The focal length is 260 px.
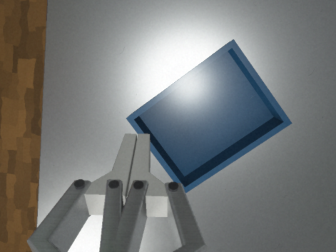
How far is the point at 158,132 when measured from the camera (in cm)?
36.4

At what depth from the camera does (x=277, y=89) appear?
0.347 m

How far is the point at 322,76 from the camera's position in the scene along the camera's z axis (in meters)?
0.340

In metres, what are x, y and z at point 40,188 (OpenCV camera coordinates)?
(-0.189, 0.093, 0.394)

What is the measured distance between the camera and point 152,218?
395mm

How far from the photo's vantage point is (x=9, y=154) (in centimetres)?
130.0

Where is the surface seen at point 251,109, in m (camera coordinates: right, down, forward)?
(0.111, -0.022, 0.351)

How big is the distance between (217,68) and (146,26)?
0.109 meters

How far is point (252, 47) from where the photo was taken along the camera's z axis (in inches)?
13.28

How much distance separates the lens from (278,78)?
344 millimetres

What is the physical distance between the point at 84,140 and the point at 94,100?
61 mm

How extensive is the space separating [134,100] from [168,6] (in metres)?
0.132

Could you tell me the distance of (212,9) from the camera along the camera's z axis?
330 mm

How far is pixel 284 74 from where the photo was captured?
34.2 centimetres

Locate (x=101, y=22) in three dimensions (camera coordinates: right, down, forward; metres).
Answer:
(-0.088, -0.138, 0.340)
